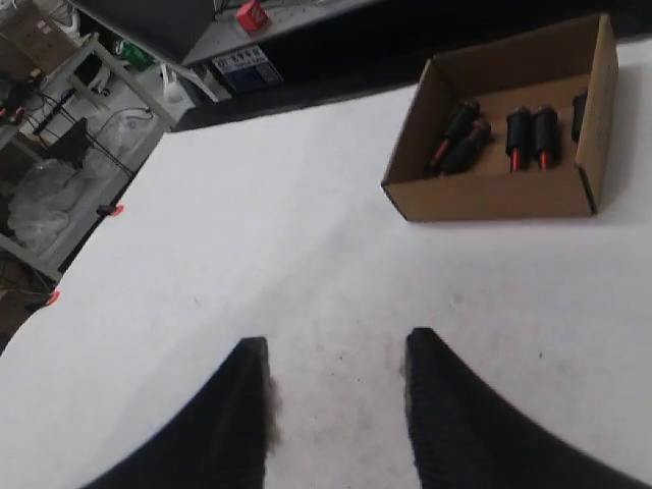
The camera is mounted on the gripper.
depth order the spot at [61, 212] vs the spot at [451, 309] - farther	spot at [61, 212]
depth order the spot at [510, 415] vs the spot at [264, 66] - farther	spot at [264, 66]
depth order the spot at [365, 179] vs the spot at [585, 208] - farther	spot at [365, 179]
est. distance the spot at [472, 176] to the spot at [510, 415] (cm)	27.4
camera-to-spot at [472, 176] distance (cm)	34.2
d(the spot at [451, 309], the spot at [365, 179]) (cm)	18.3
